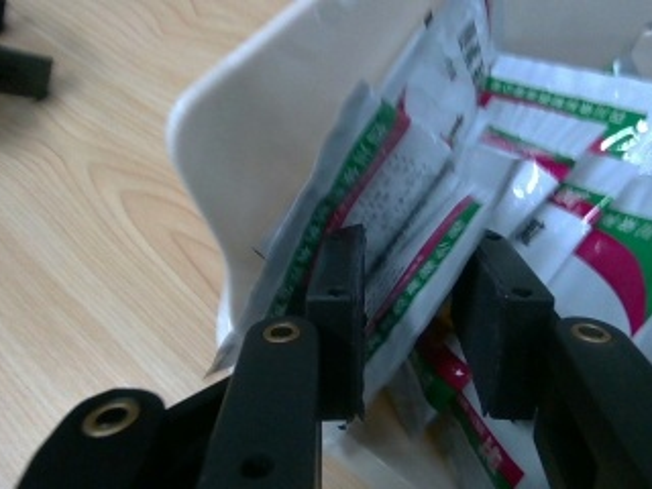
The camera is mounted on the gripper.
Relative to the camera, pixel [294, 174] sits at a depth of 9cm.
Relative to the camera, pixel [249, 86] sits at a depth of 7cm.
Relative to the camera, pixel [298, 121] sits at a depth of 9cm.
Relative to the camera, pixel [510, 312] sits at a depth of 7cm.
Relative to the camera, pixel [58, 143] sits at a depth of 25cm.
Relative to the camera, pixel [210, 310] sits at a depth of 18cm.
